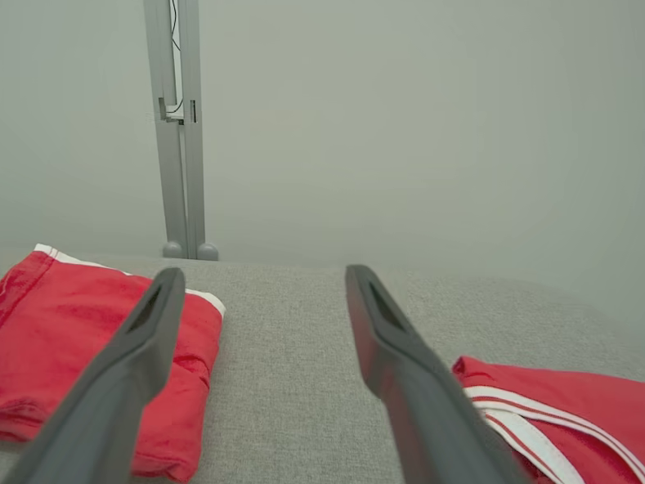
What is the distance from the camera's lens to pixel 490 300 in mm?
450

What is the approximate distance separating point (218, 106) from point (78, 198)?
12.54 inches

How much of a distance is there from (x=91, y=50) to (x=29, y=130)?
0.614ft

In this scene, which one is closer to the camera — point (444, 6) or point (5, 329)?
point (5, 329)

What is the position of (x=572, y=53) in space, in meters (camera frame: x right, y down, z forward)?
(0.358, -0.273, 0.644)

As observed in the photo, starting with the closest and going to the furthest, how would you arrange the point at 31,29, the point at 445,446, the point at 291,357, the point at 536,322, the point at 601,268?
the point at 445,446
the point at 291,357
the point at 536,322
the point at 31,29
the point at 601,268

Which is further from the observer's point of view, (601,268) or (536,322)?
(601,268)

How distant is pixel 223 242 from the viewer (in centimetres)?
74.4

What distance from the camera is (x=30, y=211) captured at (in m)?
0.684

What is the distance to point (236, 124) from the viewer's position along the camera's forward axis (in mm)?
649

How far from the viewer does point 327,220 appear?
73.6 centimetres

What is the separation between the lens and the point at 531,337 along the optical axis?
1.297 ft

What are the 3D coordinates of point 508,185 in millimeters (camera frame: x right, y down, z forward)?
(302, -93, 729)

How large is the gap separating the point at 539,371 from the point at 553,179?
0.510m

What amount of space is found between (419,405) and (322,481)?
19.4 centimetres

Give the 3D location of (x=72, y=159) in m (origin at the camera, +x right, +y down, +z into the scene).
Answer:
(-0.441, -0.149, 0.648)

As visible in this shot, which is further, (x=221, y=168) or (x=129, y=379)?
(x=221, y=168)

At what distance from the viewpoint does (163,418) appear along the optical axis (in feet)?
0.681

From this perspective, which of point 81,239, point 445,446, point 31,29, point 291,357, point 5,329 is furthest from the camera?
point 81,239

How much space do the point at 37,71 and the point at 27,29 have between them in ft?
0.207

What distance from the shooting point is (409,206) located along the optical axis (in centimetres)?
73.5

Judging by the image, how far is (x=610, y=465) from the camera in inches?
9.40

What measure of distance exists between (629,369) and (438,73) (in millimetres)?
452
